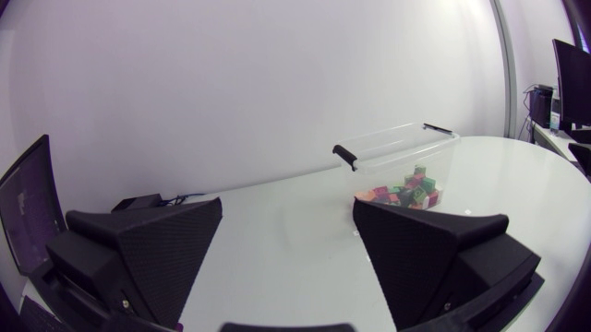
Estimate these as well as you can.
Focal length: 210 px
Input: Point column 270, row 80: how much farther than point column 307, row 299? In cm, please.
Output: 39.1 cm
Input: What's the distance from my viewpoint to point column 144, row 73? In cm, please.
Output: 62.8 cm
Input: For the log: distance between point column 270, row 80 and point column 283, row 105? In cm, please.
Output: 9.9 cm
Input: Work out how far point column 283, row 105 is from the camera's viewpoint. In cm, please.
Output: 71.5 cm
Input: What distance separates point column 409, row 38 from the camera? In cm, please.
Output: 66.2 cm
